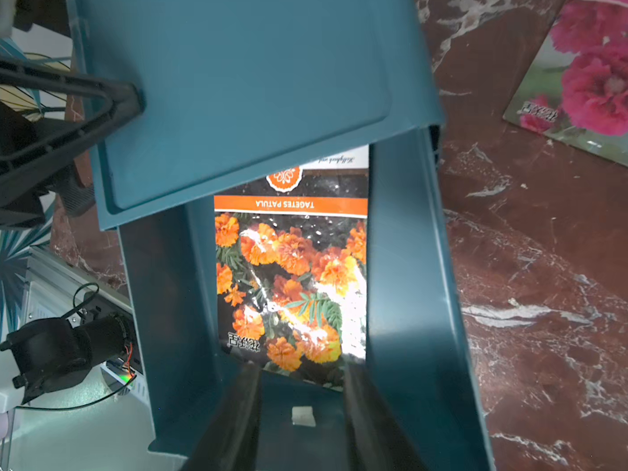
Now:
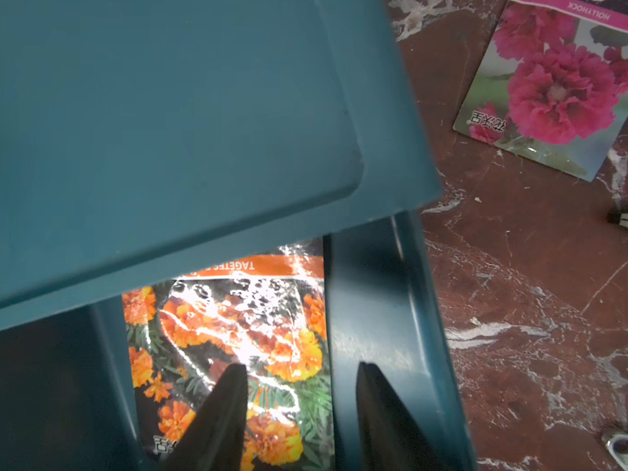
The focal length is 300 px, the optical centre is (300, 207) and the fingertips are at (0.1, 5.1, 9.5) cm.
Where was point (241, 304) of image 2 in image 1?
[302, 235]
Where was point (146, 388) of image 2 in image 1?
[226, 295]
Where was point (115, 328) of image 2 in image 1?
[207, 248]
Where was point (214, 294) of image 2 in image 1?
[282, 226]
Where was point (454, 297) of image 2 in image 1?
[493, 277]
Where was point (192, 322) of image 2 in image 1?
[264, 246]
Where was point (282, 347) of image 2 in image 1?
[330, 270]
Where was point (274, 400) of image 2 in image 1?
[320, 312]
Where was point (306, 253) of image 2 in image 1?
[353, 197]
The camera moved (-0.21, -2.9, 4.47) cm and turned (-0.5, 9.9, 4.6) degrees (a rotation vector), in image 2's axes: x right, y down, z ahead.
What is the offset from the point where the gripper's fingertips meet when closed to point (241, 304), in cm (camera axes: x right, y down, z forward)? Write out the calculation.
Same point in image 1: (302, 235)
Lens distortion: small
Without the rotation = (302, 235) rotated by (0.5, -9.9, -4.6) degrees = (252, 235)
Shift in y = 235 − 304 = -69 px
Pixels from centre = 235 − 207 = 28 px
Depth = (focal length × move down − pixels from centre × move ahead) ÷ shift = (300 × (-2.9) − 28 × 4.47) ÷ (-69) = (-870 − 125.16) ÷ (-69) = -995.16 ÷ (-69) = 14.4 cm
Right of the camera ≈ -2.8 cm
Down from the camera ≈ 4.3 cm
From the fingertips = (right, down, depth) − fingertips = (-2.8, 4.3, 14.4) − (0.1, 5.1, 9.5) = (-2.9, -0.8, 4.9) cm
Between the fingers? no
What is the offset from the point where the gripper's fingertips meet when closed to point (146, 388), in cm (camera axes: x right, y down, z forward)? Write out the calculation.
Same point in image 1: (226, 295)
Lens distortion: small
Without the rotation = (226, 295) rotated by (0.5, -9.9, -4.6) degrees = (176, 305)
Shift in y = 305 − 388 = -83 px
Pixels from centre = 305 − 207 = 98 px
Depth = (focal length × move down − pixels from centre × move ahead) ÷ shift = (300 × (-2.9) − 98 × 4.47) ÷ (-83) = (-870 − 438.06) ÷ (-83) = -1308.06 ÷ (-83) = 15.8 cm
Right of the camera ≈ -8.1 cm
Down from the camera ≈ 8.9 cm
From the fingertips = (right, down, depth) − fingertips = (-8.1, 8.9, 15.8) − (0.1, 5.1, 9.5) = (-8.2, 3.8, 6.3) cm
Between the fingers? no
